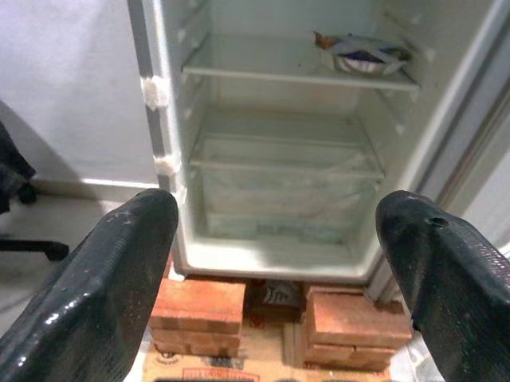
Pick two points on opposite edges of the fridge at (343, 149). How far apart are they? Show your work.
Real size ≈ 45.3 cm
Edge pixels: (153, 149), (472, 149)
Size in the image = 472 - 153 = 319 px
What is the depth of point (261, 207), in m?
0.696
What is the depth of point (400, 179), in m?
0.557
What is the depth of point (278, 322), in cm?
84.7
